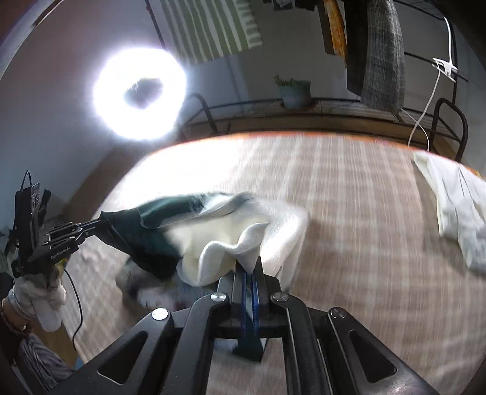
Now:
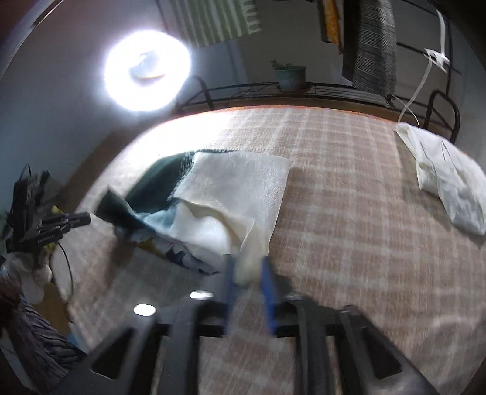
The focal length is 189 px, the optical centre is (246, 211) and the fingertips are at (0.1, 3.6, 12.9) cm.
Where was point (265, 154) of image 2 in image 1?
[278, 201]
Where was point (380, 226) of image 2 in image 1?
[400, 289]
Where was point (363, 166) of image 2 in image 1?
[384, 214]
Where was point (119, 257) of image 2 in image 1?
[126, 315]
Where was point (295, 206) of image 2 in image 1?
[313, 271]
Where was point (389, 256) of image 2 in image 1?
[406, 320]
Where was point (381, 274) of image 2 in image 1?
[396, 338]
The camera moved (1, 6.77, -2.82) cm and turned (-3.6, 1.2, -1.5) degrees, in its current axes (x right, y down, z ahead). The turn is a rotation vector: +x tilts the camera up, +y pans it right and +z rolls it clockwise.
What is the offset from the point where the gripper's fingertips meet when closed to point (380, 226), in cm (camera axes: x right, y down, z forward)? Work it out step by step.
Same point in image 1: (400, 289)
Lens distortion: too large to triangulate
Depth ≈ 19.1 cm
Right of the camera ≈ 16.8 cm
Down from the camera ≈ 1.9 cm
Offset = (right, down, depth) - fingertips = (16.8, 1.9, 19.1) - (0.1, 3.6, 12.9) = (16.7, -1.7, 6.2) cm
Would closing now pinch that exact spot? no
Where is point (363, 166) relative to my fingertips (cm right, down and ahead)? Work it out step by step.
Same point in image 1: (384, 214)
Lens distortion: too large to triangulate
Depth ≈ 25.4 cm
Right of the camera ≈ 18.9 cm
Down from the camera ≈ -7.3 cm
Offset = (right, down, depth) - fingertips = (18.9, -7.3, 25.4) - (0.1, 3.6, 12.9) = (18.8, -10.9, 12.5) cm
Would closing now pinch that exact spot? no
